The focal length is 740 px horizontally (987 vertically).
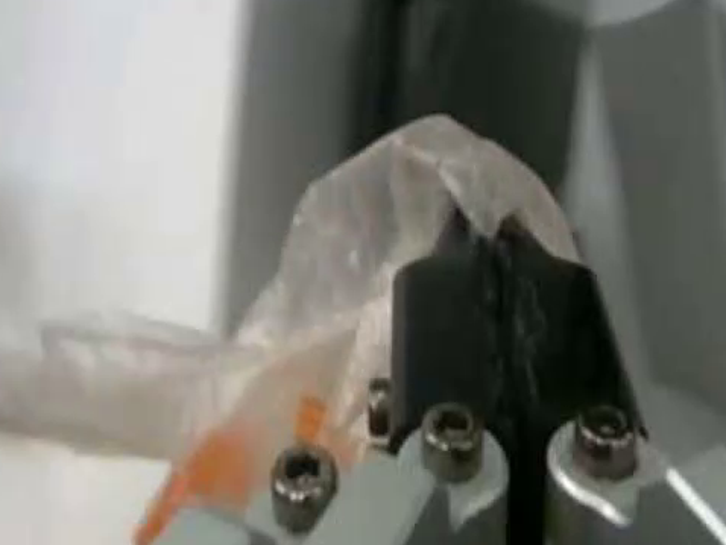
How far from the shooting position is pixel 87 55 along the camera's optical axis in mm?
729

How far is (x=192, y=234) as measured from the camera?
70.0 cm

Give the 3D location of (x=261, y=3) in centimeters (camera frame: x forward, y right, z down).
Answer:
(68.4, -9.2, -18.8)

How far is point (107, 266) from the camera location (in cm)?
73.9

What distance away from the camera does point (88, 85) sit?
73.1 cm

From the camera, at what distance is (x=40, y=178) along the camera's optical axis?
761 mm

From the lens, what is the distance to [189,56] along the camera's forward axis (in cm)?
68.8

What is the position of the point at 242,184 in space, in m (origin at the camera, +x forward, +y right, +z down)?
(0.692, -0.110, -0.063)

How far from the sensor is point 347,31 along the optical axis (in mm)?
812

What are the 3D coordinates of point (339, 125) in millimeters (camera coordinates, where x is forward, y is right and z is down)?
(822, -24, -125)

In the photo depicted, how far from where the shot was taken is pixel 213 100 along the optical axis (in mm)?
682

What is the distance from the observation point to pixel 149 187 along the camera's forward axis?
71.4cm
